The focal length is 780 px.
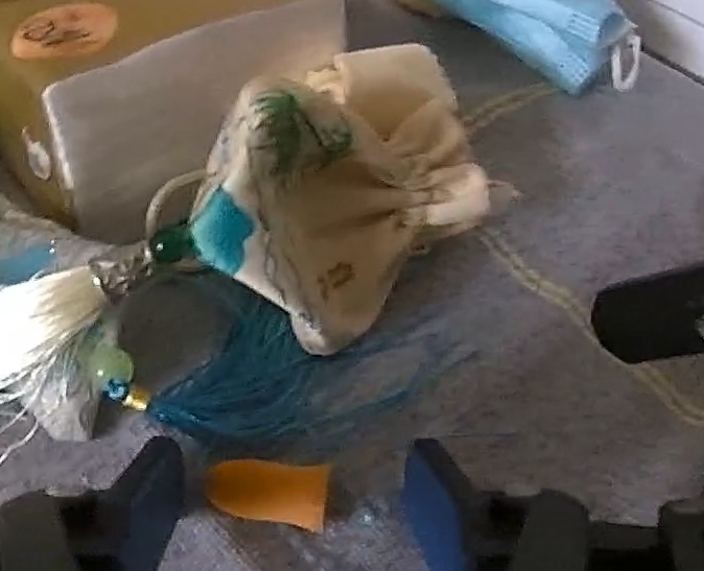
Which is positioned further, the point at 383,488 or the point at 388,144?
the point at 388,144

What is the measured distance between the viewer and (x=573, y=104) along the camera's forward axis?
277 millimetres

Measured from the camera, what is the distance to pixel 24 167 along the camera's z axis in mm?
214

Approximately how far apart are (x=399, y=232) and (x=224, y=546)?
0.296 ft

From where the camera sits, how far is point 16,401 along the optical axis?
7.00 inches

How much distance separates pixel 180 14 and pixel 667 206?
0.162 meters

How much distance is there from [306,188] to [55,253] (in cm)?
5.9

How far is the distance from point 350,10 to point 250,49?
12.0 cm

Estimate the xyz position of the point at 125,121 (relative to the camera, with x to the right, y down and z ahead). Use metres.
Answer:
(-0.058, -0.042, 0.191)

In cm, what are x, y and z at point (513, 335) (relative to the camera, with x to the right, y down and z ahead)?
(4.2, 1.3, 20.0)

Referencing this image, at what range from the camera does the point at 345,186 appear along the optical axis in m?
0.186

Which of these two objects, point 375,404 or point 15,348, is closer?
point 15,348

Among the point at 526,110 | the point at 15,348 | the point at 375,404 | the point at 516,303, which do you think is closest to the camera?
the point at 15,348

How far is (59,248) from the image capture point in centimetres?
17.0

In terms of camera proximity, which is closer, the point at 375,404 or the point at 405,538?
the point at 405,538

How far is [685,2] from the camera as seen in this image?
12.36 inches

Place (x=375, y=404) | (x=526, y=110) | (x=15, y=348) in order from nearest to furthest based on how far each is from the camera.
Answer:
(x=15, y=348) → (x=375, y=404) → (x=526, y=110)

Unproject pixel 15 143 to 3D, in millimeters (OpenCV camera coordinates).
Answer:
(-100, -42, 215)

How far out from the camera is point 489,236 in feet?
0.735

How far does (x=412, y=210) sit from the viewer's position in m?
0.200

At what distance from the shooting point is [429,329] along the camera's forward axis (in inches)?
7.88

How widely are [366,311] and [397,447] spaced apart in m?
0.036

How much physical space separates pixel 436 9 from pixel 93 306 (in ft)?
0.698
